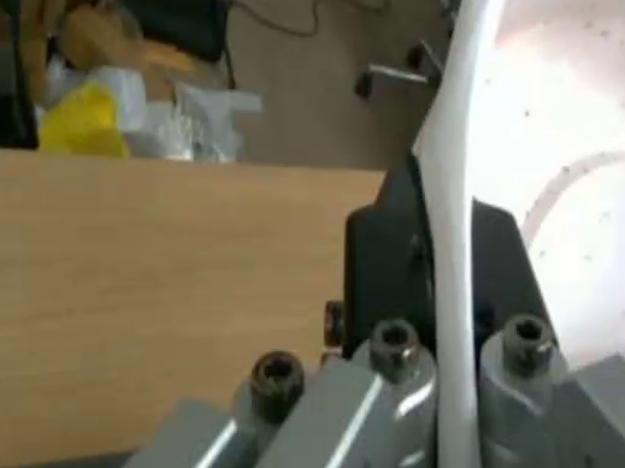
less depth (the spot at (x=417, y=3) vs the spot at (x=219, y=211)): the spot at (x=219, y=211)
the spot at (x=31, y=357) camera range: 0.496 metres
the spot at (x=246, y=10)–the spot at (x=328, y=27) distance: 0.345 metres
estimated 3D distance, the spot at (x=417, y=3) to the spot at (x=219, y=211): 2.333 metres
